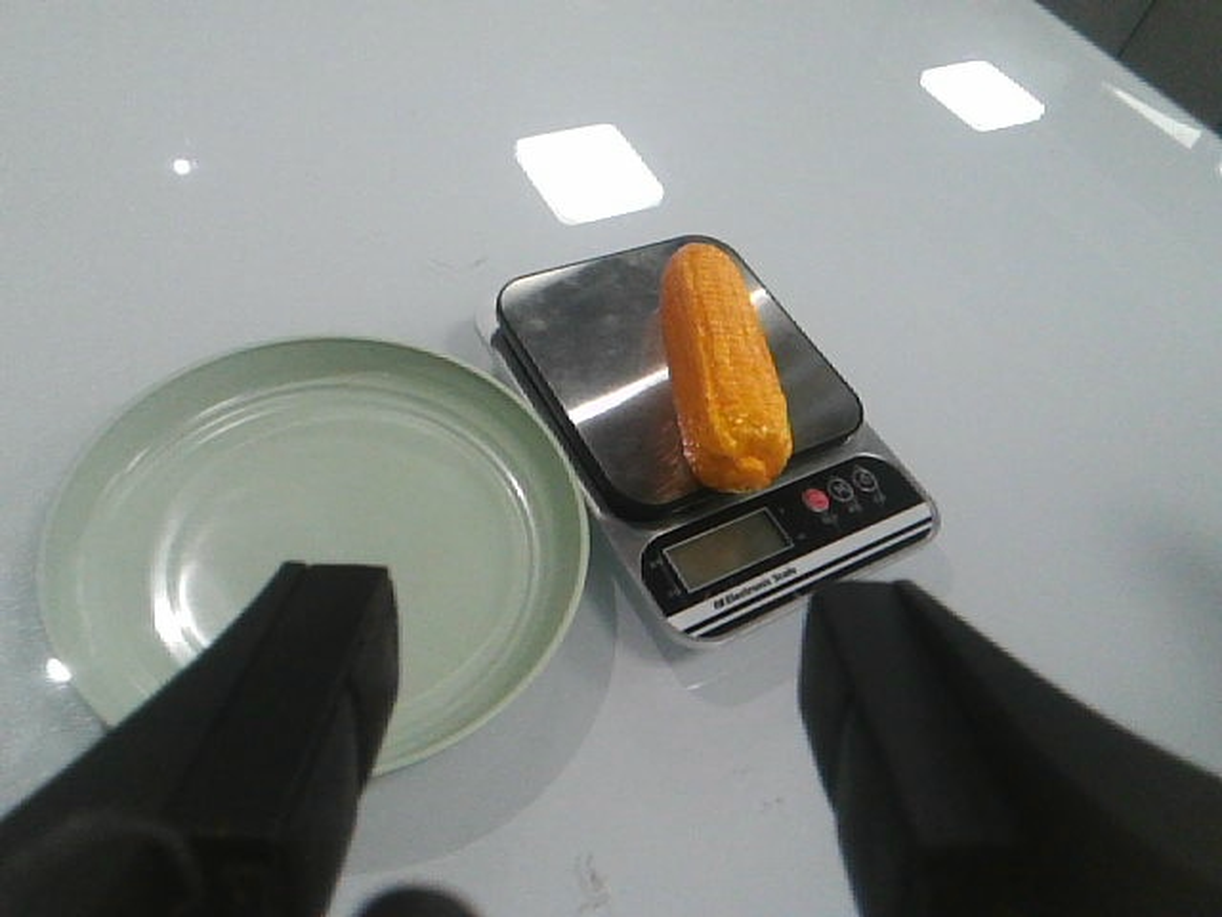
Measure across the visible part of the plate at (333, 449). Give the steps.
Actual size ≈ 19.4 cm
Edges: (58, 499), (579, 591)
Size in pixels = √((579 − 58)² + (591 − 499)²) = 529 px
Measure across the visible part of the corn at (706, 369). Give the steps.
Actual size ≈ 4.2 cm
Edges: (671, 376), (770, 357)
Size in pixels = √((770 − 671)² + (376 − 357)²) = 101 px
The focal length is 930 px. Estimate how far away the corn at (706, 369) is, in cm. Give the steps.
Depth = focal length × actual size / size in pixels = 930 × 4.2 / 101 = 38.7 cm
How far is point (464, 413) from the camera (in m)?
0.418
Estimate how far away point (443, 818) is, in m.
0.325
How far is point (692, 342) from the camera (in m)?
0.394
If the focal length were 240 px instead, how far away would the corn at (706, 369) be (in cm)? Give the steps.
Depth = focal length × actual size / size in pixels = 240 × 4.2 / 101 = 10.0 cm
